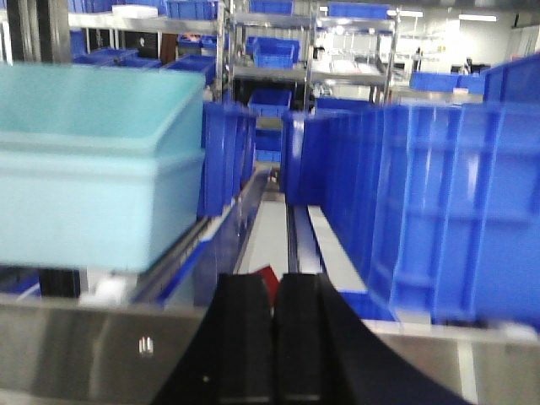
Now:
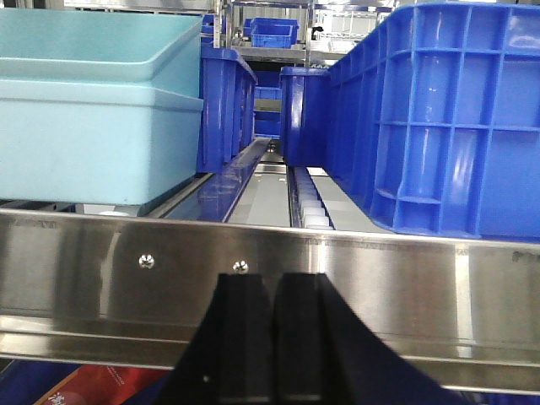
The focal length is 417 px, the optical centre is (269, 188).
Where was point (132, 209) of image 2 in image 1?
[131, 275]
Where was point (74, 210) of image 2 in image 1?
[75, 275]
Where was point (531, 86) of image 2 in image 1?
[524, 177]
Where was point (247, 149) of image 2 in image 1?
[248, 188]
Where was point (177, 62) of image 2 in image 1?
[180, 123]
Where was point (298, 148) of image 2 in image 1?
[297, 189]
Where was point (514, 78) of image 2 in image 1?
[507, 167]
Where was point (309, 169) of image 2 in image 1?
[308, 210]
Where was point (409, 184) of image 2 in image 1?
[405, 265]
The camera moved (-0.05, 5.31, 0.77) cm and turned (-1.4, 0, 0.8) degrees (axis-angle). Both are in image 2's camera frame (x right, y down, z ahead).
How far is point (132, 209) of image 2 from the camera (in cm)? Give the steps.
Same point in image 1: (131, 275)
Lens distortion: small
Corrected for the turn = (131, 275) rotated by (1.4, 0, -0.8) degrees = (133, 266)
Disparity in y = 266 - 209 = 57 px
Pixels from centre = 266 - 188 = 78 px
Depth = (focal length × move down - pixels from centre × move ahead) / disparity = (417 × 5.31 - 78 × 0.77) / 57 = (2214.27 - 60.06) / 57 = 2154.21 / 57 = 37.8 cm
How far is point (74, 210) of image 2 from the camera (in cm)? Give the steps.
Same point in image 1: (75, 275)
Lens distortion: small
Corrected for the turn = (75, 275) rotated by (1.4, 0, -0.8) degrees = (77, 267)
Disparity in y = 267 - 210 = 57 px
Pixels from centre = 267 - 188 = 79 px
Depth = (focal length × move down - pixels from centre × move ahead) / disparity = (417 × 5.31 - 79 × 0.77) / 57 = (2214.27 - 60.83) / 57 = 2153.44 / 57 = 37.8 cm
